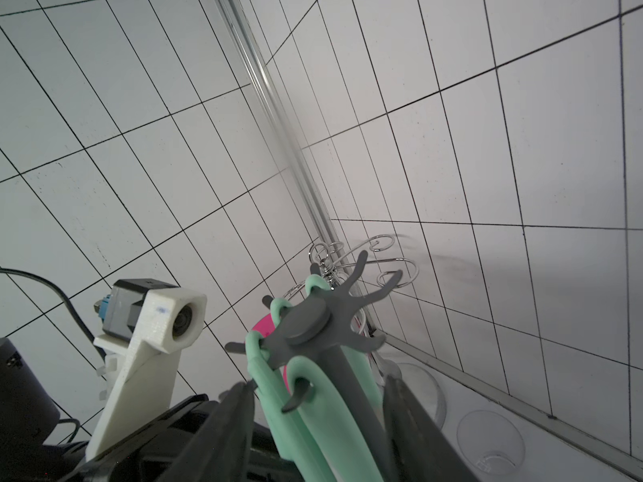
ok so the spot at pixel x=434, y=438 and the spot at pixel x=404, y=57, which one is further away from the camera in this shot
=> The spot at pixel x=404, y=57
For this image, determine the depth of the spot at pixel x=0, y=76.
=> 348 millimeters
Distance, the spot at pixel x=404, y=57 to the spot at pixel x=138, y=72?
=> 413 millimeters
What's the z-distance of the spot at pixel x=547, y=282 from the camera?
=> 319 millimeters
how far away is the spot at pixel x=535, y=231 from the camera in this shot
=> 301 millimeters
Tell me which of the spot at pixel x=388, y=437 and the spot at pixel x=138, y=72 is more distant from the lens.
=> The spot at pixel x=138, y=72
